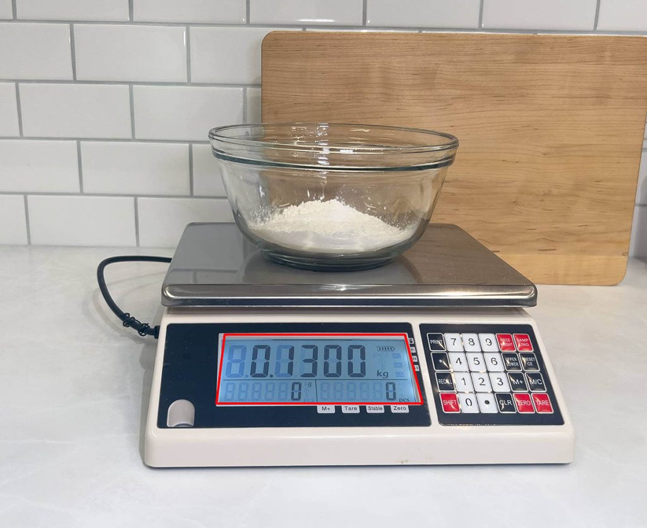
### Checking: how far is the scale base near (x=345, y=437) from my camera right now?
0.71 meters

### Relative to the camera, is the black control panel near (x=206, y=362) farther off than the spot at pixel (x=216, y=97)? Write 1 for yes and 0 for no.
0

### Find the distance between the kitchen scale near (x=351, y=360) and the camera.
0.75 meters

